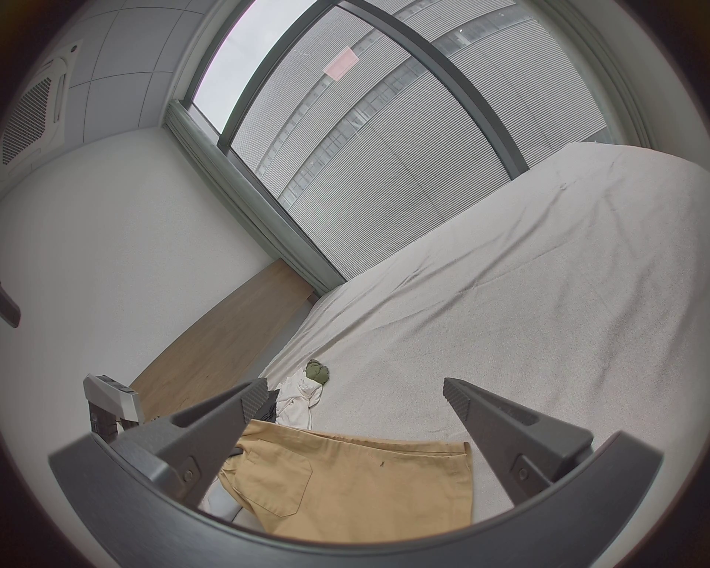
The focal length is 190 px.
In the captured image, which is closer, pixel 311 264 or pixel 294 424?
pixel 294 424

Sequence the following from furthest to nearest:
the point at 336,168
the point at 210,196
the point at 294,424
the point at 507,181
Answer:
the point at 210,196 → the point at 336,168 → the point at 507,181 → the point at 294,424

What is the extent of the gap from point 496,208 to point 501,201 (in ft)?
0.206

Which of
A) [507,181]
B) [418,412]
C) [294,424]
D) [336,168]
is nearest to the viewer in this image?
[418,412]

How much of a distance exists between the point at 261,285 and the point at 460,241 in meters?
1.215

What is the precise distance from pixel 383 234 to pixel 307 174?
680 mm

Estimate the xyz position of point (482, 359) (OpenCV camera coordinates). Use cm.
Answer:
(20.6, 11.9, 26.0)

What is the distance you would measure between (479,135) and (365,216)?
844 mm

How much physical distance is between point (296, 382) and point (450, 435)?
47.6 centimetres

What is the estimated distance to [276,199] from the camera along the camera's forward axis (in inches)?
54.34

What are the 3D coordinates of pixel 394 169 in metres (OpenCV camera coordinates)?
(0.240, -0.685, 1.012)

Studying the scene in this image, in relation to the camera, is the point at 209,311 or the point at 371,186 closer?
the point at 209,311

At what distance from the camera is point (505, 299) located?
12.16 inches

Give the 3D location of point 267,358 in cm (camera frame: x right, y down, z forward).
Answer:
(-51.9, 44.2, 105.1)

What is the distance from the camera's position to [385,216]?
117.7 cm

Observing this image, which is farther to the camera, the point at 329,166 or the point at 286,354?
the point at 329,166

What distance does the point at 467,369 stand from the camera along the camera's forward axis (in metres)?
0.267

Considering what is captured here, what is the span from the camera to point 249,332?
1.047 m

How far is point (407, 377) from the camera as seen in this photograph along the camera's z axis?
348 millimetres

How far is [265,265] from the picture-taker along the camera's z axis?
4.739ft

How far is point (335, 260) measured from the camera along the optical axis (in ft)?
4.856

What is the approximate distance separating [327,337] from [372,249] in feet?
2.446

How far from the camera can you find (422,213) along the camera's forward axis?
1082 millimetres
